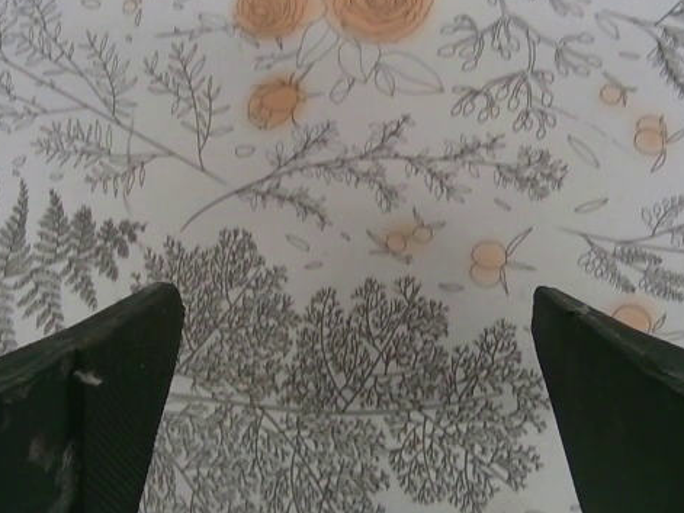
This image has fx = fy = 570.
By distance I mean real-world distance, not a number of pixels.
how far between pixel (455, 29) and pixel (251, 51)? About 7.5 cm, straight-line.
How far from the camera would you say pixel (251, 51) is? Around 20.8 cm.
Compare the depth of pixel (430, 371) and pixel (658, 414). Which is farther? Pixel (430, 371) is further.
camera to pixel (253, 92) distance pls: I'd say 20.6 cm.
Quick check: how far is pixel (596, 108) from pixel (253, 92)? It comes to 12.0 cm.
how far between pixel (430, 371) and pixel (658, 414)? Estimated: 9.9 cm.
